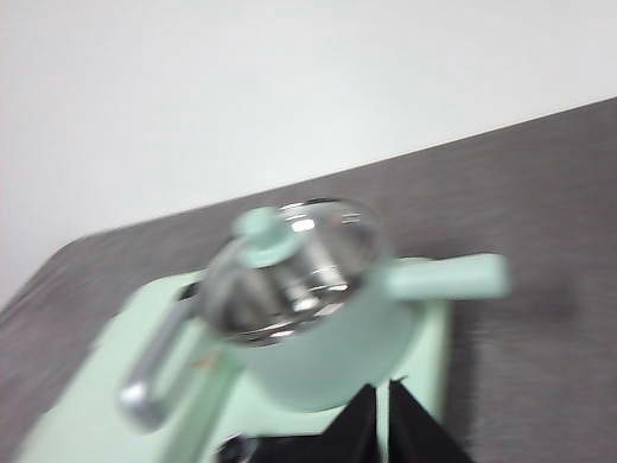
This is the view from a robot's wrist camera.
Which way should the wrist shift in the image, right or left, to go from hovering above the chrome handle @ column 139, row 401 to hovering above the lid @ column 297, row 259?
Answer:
Right
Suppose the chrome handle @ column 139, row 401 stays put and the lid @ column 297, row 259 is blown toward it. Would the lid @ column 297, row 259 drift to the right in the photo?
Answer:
No
